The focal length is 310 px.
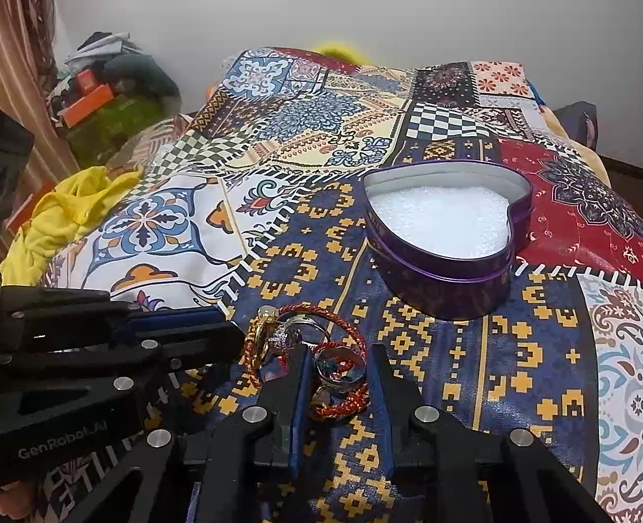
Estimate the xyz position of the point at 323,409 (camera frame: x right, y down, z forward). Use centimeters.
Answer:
(0.0, 5.6, 10.9)

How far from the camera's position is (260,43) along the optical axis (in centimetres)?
120.0

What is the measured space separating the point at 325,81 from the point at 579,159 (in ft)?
1.526

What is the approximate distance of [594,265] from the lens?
12.6 centimetres

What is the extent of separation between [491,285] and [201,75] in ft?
5.764

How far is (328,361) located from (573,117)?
143.2cm

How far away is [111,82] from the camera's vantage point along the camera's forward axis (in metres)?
1.107

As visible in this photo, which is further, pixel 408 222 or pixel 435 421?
pixel 408 222

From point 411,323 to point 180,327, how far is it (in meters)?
0.103

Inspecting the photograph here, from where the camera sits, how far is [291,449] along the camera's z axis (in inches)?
2.61

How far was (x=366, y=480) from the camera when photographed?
3.43 inches

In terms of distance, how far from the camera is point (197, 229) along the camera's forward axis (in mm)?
223

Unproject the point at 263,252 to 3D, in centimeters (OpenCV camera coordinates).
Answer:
(-3.6, -0.6, 19.4)

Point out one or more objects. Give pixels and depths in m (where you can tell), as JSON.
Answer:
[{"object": "yellow cloth", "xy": [56, 217]}, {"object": "silver ring", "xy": [340, 369]}, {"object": "heart tin", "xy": [446, 268], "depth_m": 0.116}]

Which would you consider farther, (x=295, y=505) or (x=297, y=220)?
(x=297, y=220)

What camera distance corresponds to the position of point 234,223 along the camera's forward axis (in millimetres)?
235

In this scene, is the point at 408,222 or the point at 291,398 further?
the point at 408,222

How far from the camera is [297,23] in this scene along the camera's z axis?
1099 mm
